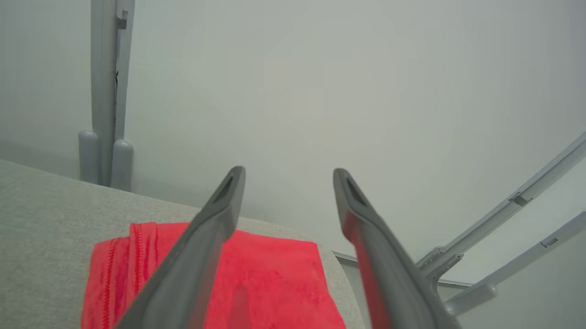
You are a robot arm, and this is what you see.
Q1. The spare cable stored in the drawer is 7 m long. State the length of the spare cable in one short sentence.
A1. The spare cable is 7 m long.

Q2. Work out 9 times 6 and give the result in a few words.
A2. It is 54.

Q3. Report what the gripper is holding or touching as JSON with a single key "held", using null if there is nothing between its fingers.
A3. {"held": null}

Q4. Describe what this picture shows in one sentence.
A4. A robot gripper's two grey fingers point toward a folded red piece of fabric on a grey surface, with a pale wall and parts of other robotic arms or grippers behind it.

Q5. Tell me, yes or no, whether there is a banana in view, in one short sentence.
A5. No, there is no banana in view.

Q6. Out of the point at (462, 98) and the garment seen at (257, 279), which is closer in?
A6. garment seen at (257, 279)

